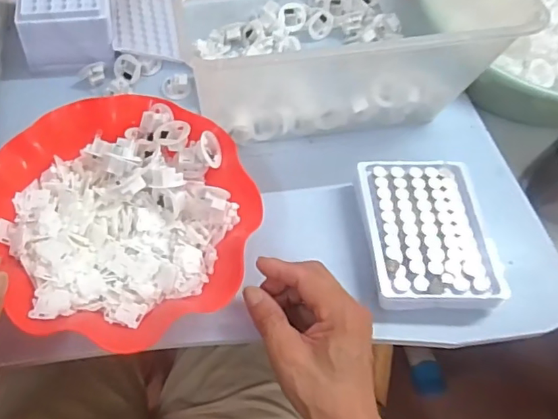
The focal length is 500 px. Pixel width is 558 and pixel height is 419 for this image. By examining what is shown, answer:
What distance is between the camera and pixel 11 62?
1.668 feet

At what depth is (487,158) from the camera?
21.25 inches

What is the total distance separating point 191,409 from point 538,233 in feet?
1.186

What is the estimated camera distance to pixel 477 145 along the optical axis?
546 mm

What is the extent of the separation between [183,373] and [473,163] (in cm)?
36.7

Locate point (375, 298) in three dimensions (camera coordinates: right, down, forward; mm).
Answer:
(76, 73, 456)

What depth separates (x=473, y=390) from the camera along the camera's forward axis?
1292 mm

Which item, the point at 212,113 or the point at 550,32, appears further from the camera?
the point at 550,32

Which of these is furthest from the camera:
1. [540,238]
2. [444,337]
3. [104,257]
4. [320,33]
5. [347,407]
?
[320,33]

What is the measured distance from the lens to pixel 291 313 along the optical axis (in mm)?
419

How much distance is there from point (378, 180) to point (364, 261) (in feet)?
0.243

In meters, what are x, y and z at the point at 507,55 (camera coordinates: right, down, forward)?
(0.234, -0.166, 0.589)

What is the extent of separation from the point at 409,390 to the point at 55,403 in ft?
2.645

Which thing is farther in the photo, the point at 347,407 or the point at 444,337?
the point at 444,337

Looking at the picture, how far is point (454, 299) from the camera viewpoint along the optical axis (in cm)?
44.9

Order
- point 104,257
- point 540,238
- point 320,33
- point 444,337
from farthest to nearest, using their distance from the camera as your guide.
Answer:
point 320,33 → point 540,238 → point 444,337 → point 104,257

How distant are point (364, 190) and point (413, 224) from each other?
0.048m

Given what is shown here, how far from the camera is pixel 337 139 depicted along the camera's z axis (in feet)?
1.770

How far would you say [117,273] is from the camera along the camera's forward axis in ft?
1.298

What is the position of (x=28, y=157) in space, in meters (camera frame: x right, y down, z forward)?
(-0.225, -0.047, 0.415)

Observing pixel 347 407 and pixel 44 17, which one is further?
pixel 44 17

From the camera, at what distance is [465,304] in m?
0.452

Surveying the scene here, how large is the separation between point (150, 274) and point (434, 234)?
0.239 m
